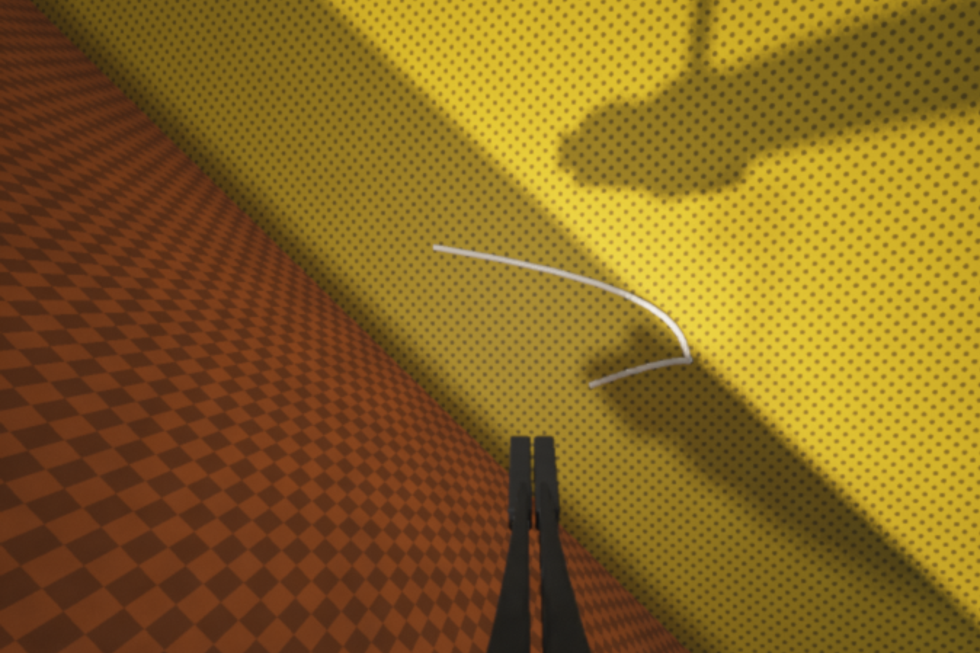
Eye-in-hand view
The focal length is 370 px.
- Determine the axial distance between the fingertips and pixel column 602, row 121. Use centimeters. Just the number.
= 33.8
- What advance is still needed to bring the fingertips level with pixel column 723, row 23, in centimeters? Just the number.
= 36.1
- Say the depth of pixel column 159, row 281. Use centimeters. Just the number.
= 26.9
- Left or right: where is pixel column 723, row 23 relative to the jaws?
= right
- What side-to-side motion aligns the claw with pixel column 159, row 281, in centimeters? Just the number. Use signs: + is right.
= -26.9
